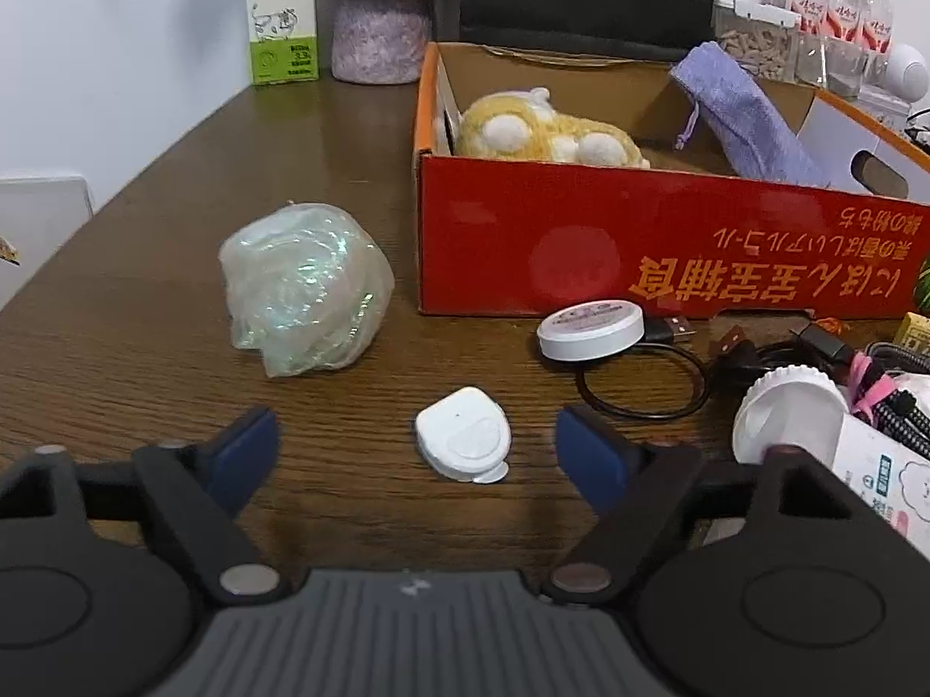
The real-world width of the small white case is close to 2.8 centimetres.
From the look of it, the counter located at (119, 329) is 22.9 centimetres from the camera.
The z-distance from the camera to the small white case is 16.5 centimetres.
